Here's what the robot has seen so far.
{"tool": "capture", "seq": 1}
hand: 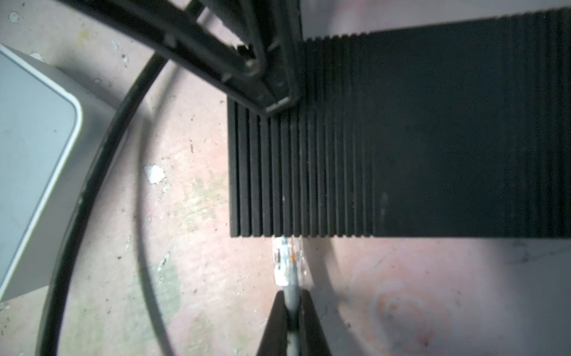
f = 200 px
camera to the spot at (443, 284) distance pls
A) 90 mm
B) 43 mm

A) 90 mm

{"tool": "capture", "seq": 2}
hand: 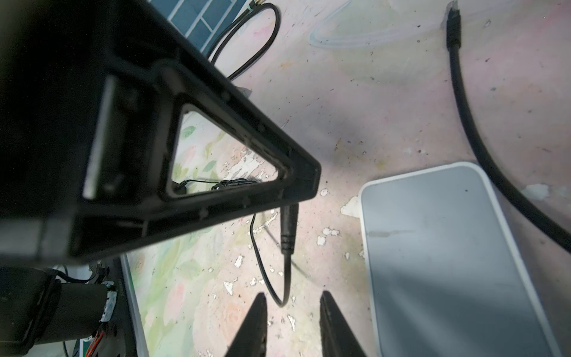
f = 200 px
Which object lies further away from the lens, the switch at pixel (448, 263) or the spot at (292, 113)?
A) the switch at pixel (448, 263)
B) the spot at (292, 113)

B) the spot at (292, 113)

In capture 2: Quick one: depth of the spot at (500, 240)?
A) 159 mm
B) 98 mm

B) 98 mm

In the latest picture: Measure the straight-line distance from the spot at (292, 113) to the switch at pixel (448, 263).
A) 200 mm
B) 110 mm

A) 200 mm

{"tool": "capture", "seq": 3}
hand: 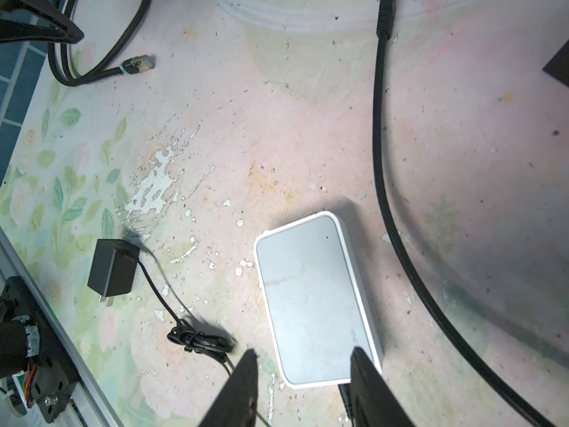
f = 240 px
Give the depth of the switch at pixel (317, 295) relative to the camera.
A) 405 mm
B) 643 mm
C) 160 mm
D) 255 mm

C) 160 mm

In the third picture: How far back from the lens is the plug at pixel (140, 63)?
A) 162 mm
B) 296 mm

B) 296 mm

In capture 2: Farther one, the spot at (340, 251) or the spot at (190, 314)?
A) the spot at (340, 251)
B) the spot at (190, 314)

B) the spot at (190, 314)

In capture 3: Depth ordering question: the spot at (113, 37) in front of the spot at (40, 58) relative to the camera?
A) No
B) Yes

B) Yes

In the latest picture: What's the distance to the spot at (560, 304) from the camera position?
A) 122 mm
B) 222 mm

A) 122 mm

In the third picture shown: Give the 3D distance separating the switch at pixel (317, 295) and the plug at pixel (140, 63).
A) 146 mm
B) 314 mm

B) 314 mm

